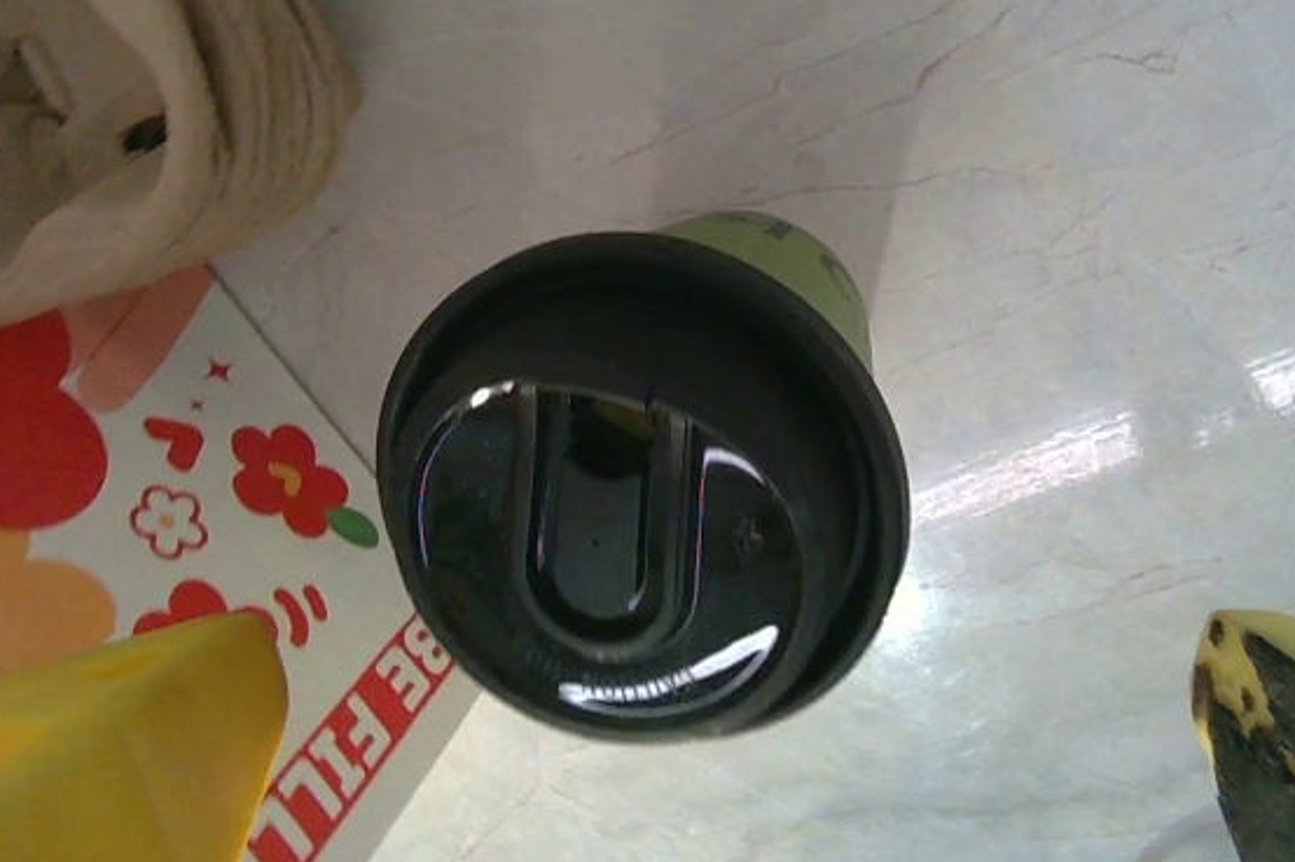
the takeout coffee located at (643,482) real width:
8 cm
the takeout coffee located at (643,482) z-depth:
13 cm
